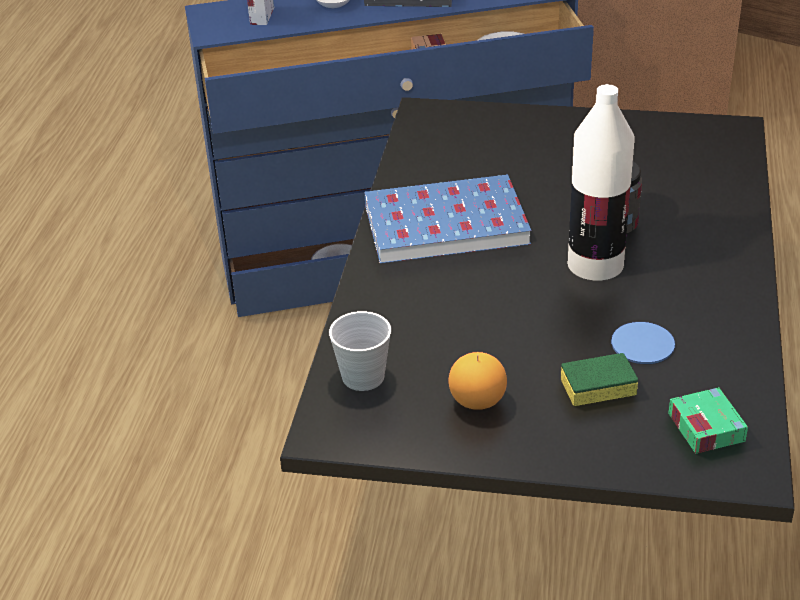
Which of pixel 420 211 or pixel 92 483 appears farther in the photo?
pixel 92 483

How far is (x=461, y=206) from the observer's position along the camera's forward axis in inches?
86.24

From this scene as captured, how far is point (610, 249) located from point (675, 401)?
0.318 m

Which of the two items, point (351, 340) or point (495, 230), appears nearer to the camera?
point (351, 340)

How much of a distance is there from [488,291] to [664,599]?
0.944 m

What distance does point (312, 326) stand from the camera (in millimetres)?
3374

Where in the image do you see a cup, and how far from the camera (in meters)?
(358,337), 1.908 meters

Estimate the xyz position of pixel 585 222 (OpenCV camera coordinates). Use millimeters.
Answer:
(280, -117, 2008)

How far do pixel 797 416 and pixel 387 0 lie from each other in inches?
53.22

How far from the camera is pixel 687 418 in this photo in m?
1.778

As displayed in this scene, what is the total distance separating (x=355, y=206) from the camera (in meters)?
3.339

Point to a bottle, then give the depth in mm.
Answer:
(600, 190), 1963 mm

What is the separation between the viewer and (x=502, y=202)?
219.5cm

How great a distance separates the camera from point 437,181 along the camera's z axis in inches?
90.61

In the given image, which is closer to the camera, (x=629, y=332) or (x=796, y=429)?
(x=629, y=332)

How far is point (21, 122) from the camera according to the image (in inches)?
166.51

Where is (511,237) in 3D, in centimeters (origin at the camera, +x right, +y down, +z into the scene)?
(17.9, -10.0, 213.4)

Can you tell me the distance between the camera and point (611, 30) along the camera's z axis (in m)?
3.922

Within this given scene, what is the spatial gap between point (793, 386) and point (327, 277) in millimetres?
1169
